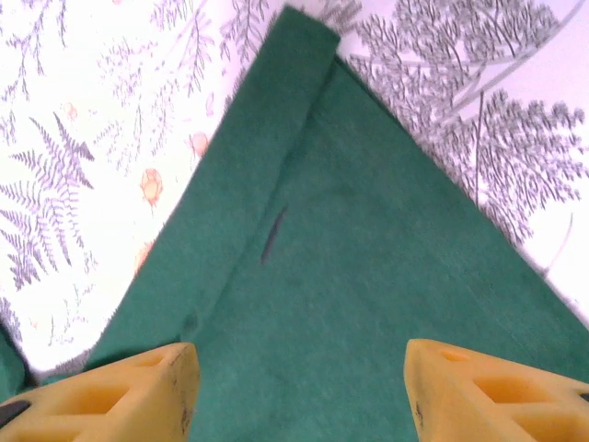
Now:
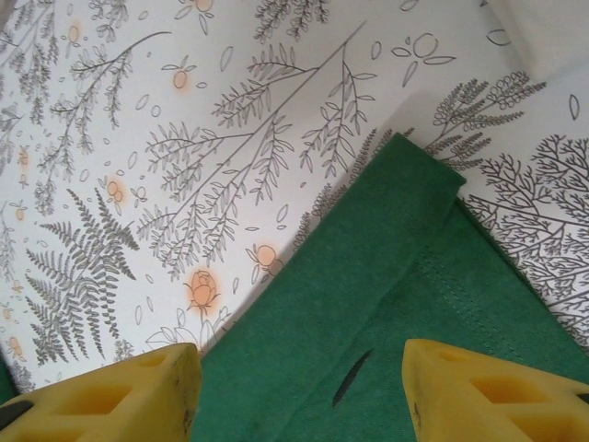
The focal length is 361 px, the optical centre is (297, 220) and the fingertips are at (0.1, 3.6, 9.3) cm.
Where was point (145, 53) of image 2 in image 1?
out of view
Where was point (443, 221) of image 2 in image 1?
[327, 76]
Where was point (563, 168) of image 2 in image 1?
[415, 20]
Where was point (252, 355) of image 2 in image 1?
[192, 227]
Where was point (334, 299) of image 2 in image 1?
[251, 161]
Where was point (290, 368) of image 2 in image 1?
[223, 232]
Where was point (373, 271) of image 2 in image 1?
[278, 129]
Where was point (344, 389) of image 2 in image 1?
[269, 246]
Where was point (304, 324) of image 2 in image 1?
[229, 188]
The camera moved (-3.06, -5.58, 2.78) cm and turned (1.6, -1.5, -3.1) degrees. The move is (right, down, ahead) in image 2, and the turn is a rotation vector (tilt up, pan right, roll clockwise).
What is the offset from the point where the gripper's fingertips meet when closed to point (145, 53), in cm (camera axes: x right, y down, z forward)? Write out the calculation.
Same point in image 1: out of view, so can't triangulate
Depth by eye: about 18.6 cm
Right of the camera = (x - centre x) * depth / focal length = (145 - 297) * 18.6 / 361 = -7.8 cm
Down from the camera = (y - centre y) * depth / focal length = (53 - 220) * 18.6 / 361 = -8.6 cm
From the fingertips = (right, down, depth) - fingertips = (-7.8, -8.6, 18.6) - (0.1, 3.6, 9.3) = (-7.9, -12.2, 9.3) cm
Would closing now pinch that exact spot? no
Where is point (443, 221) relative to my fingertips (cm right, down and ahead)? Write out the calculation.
Same point in image 1: (327, 76)
Lens distortion: small
Without the rotation = (327, 76) rotated by (-1.6, 1.5, 3.1) degrees = (344, 89)
Parallax in y = 89 - 221 = -132 px
Pixels from centre = 89 - 220 = -131 px
Depth = (focal length * move down - pixels from centre * move ahead) / parallax = (361 * (-5.58) - (-131) * 2.78) / (-132) = (-2014.38 - (-364.18)) / (-132) = -1650.2 / (-132) = 12.5 cm
Right of the camera = (x - centre x) * depth / focal length = (443 - 297) * 12.5 / 361 = 5.1 cm
Down from the camera = (y - centre y) * depth / focal length = (221 - 220) * 12.5 / 361 = 0.0 cm
From the fingertips = (right, down, depth) - fingertips = (5.1, 0.0, 12.5) - (0.1, 3.6, 9.3) = (5.0, -3.6, 3.2) cm
Would closing now pinch that exact spot? no
